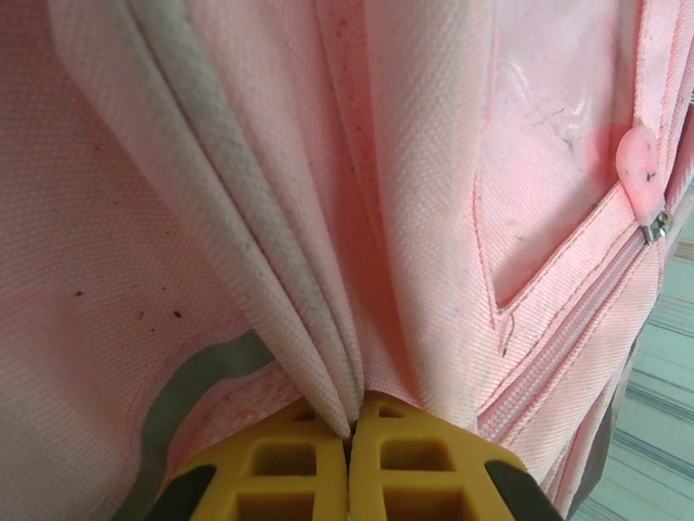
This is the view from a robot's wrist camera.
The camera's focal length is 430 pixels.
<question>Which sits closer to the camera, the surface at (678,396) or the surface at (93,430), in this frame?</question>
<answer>the surface at (93,430)</answer>
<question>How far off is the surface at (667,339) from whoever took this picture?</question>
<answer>631 millimetres</answer>
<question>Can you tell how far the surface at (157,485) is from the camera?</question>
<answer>92 millimetres</answer>
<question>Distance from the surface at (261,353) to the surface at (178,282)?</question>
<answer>23 millimetres</answer>
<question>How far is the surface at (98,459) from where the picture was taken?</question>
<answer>84 millimetres</answer>
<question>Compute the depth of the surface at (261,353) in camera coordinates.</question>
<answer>91 millimetres</answer>
